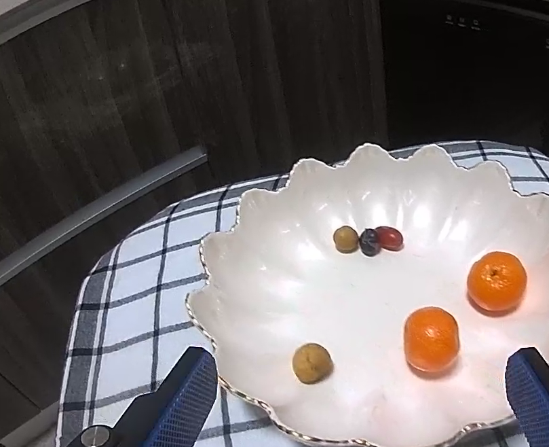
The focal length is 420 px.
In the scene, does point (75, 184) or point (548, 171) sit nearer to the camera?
point (548, 171)

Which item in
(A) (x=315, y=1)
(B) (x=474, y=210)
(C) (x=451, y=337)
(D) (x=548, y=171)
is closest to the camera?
(C) (x=451, y=337)

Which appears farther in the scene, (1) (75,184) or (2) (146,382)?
(1) (75,184)

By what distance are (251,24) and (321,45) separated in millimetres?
157

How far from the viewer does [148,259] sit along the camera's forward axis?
432 mm

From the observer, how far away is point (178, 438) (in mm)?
87

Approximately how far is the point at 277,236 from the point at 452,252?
15.6 centimetres

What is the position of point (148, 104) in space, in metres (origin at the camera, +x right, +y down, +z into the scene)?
(-0.212, -0.190, 0.643)

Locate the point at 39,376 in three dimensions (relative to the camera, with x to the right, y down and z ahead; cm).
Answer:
(-50.8, 30.2, 73.2)

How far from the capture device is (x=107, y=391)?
31.2cm

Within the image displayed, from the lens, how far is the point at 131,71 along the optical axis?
0.599m

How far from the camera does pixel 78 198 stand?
0.647 meters

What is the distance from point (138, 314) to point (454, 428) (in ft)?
0.947

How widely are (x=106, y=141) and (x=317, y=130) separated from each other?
1.413 feet

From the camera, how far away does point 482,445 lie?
21.5cm

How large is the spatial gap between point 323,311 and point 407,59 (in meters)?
0.598

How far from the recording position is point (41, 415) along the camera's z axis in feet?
2.520

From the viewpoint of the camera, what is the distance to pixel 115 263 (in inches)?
17.25

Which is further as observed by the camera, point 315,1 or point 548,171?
point 315,1

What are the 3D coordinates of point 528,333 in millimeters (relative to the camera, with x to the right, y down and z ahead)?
(176, 78, 246)

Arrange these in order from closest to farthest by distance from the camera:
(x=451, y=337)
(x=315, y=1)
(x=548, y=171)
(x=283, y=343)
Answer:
(x=451, y=337) → (x=283, y=343) → (x=548, y=171) → (x=315, y=1)

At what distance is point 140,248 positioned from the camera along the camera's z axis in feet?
1.476

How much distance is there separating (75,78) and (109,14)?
4.15 inches
